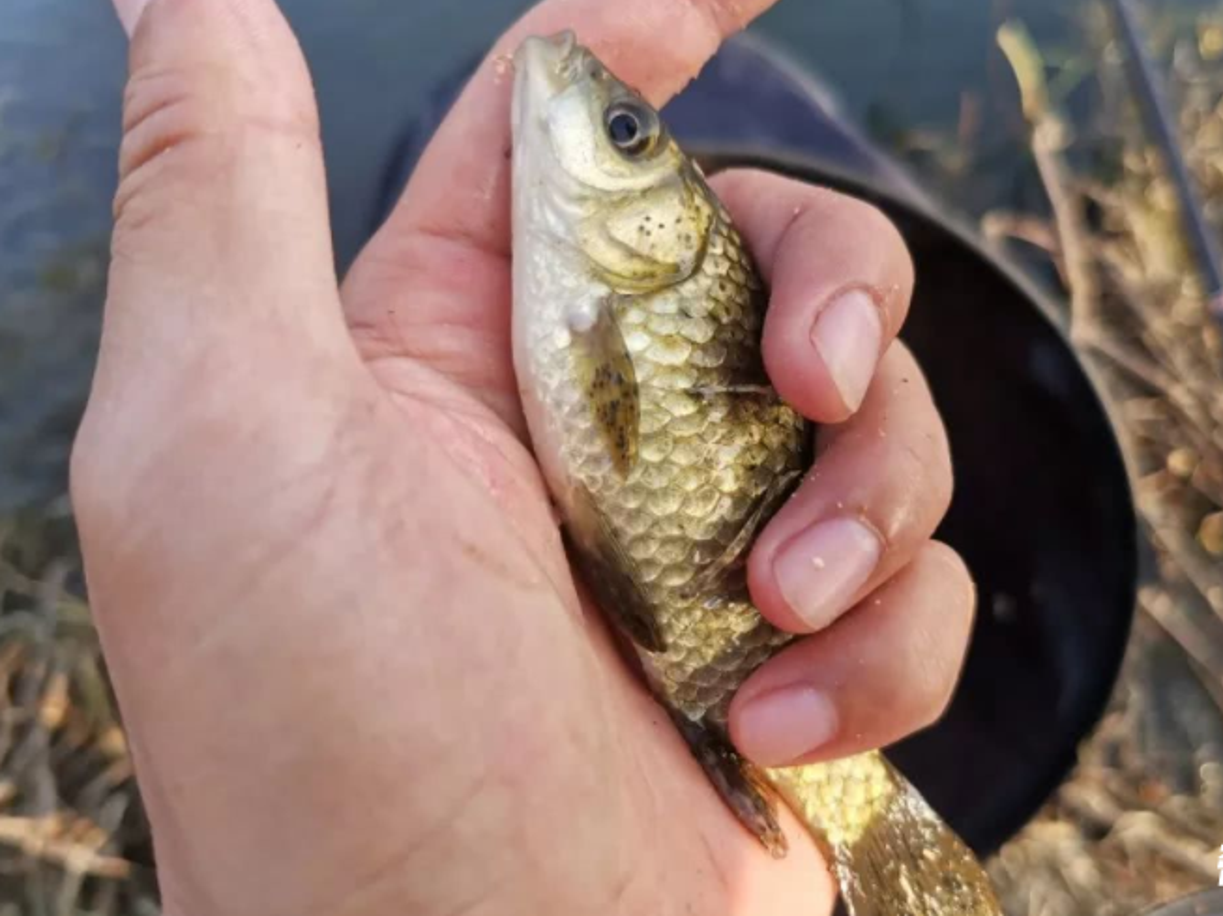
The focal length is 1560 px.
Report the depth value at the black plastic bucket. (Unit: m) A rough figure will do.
0.52 m.

